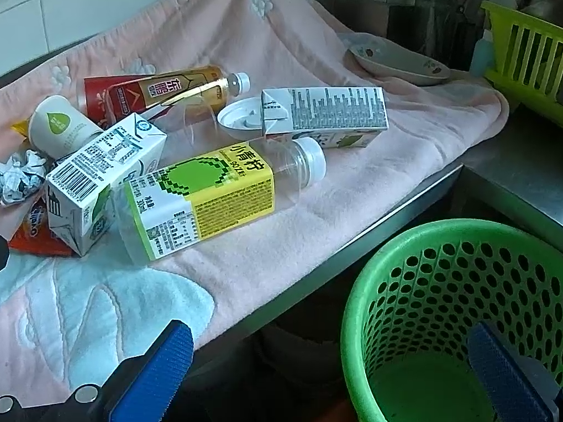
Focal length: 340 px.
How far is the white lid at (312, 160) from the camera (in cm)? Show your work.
Real size: about 3.6 cm
Edge pixels: (305, 137), (319, 180)
Size in pixels = sqrt((319 - 305)^2 + (180 - 137)^2) = 45 px
Depth = focal length * real size / size in pixels = 340 * 3.6 / 45 = 27.2 cm
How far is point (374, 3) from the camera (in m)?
0.624
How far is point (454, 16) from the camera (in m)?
0.579
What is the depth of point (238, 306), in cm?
19.3
